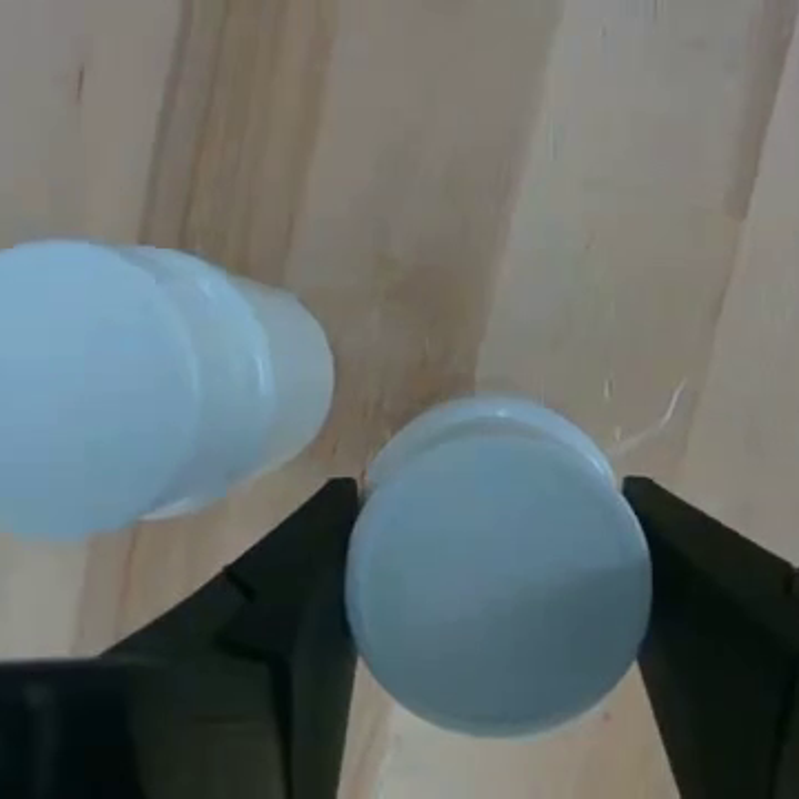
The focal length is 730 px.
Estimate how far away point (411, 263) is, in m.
0.152
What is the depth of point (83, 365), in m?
0.084
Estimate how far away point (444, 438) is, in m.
0.087
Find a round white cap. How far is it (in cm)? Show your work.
Location: (500, 562)
Edges: (347, 583), (649, 583)
Size in pixels = 649 - 347 = 302 px
True size ~ 3.5 cm
Distance from the camera = focal length * true size / size in pixels = 730 * 3.5 / 302 = 8.5 cm
